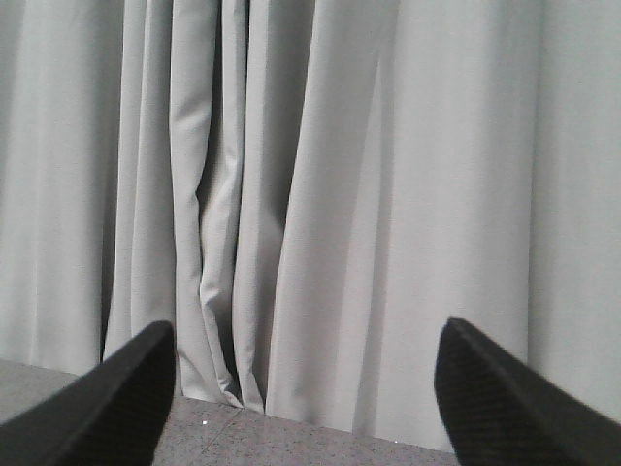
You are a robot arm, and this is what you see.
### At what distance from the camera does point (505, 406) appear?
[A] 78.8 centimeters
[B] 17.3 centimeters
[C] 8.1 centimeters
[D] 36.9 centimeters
C

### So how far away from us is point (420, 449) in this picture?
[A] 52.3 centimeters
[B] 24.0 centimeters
A

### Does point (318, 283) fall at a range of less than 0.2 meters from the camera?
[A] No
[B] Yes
A

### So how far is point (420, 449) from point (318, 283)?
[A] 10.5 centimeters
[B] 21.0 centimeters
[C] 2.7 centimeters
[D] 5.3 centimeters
B

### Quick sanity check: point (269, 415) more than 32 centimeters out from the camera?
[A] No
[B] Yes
B

